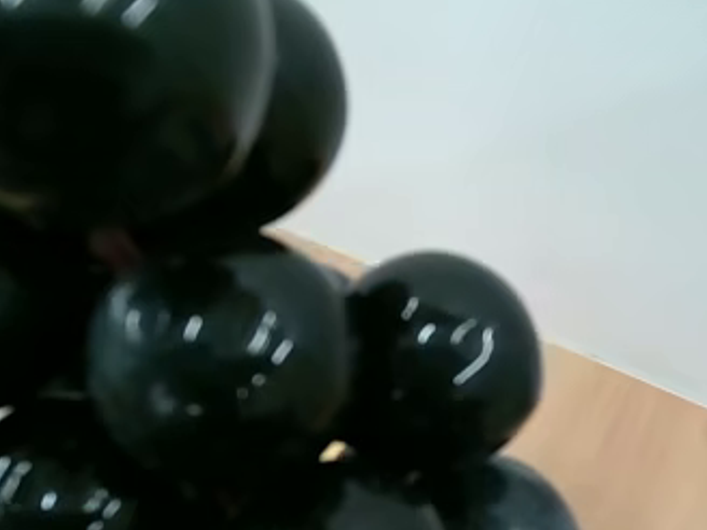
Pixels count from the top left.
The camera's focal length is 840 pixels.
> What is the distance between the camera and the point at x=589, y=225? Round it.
About 15 inches.
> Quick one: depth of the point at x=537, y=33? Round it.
Estimated at 13 inches.
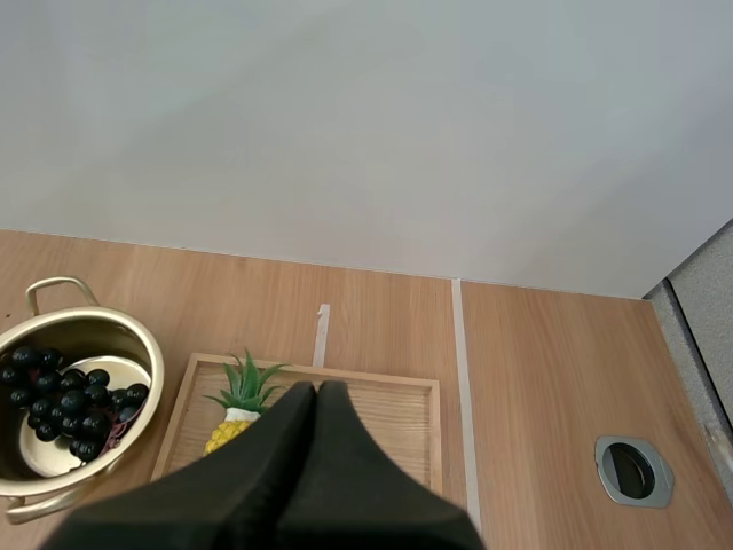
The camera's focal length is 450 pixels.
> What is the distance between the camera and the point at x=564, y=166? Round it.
About 17 inches.
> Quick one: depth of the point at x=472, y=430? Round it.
Estimated at 18 inches.
